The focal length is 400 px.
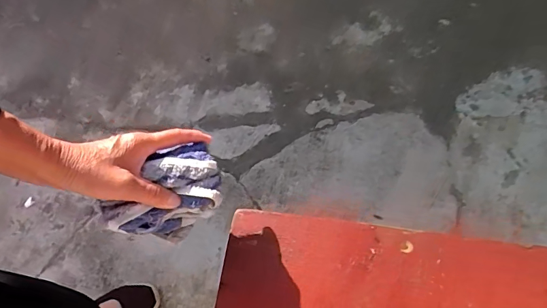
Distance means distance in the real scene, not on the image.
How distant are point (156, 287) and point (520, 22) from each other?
1.437 m

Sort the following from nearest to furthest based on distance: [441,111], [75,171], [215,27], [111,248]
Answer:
[75,171] → [111,248] → [441,111] → [215,27]

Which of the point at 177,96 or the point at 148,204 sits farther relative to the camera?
the point at 177,96

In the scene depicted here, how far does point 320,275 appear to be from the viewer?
1.408ft

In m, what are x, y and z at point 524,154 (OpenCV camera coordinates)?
(0.642, 0.001, 1.020)

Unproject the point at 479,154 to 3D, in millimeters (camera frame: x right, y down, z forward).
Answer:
(533, 1, 1031)

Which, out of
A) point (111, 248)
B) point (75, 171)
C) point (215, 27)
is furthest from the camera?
point (215, 27)

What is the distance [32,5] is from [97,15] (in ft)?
0.862

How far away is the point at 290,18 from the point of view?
50.39 inches

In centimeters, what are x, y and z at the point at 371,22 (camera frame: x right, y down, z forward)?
(30.1, -40.1, 122.3)

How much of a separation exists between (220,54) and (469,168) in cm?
75.6

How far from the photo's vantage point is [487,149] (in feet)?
3.395

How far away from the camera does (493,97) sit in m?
1.100

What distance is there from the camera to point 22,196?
1.051 meters

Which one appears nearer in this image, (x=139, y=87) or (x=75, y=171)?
(x=75, y=171)

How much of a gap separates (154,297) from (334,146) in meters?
0.573

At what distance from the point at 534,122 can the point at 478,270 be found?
827mm

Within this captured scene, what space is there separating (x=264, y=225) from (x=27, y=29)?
4.072ft

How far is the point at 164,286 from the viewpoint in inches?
36.93

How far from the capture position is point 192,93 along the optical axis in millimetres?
1143

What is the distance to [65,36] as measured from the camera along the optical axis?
4.096 feet

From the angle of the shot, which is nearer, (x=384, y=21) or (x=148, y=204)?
(x=148, y=204)

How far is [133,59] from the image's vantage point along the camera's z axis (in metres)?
1.199
